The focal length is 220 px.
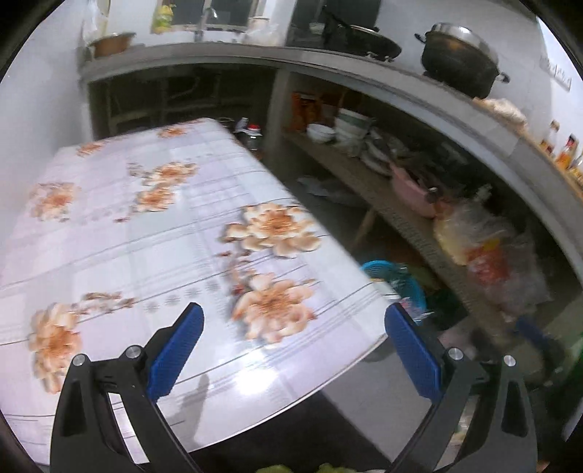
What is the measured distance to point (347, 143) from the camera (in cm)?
86.5

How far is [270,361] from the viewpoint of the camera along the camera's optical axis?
0.190m

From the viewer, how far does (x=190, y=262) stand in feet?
0.811

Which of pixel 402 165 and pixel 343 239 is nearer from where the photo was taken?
pixel 402 165

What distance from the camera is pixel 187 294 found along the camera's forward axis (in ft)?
0.714

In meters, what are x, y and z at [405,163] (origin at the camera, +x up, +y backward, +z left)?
(0.299, -0.702, -0.410)

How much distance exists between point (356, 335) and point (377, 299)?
62mm

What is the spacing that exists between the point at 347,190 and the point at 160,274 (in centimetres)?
117.1

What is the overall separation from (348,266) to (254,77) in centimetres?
147.9

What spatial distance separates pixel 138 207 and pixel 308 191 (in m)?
1.041

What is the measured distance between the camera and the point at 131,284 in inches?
8.08

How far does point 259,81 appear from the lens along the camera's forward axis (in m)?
1.215

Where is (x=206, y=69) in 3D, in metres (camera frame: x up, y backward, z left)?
(1.033, -0.939, 0.499)

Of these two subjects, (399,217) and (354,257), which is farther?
(354,257)

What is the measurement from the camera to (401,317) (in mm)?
92

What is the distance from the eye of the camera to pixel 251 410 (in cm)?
15.3

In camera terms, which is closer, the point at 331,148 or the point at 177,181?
the point at 177,181

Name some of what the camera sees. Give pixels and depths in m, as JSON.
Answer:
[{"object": "floral table", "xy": [146, 237], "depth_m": 0.255}]
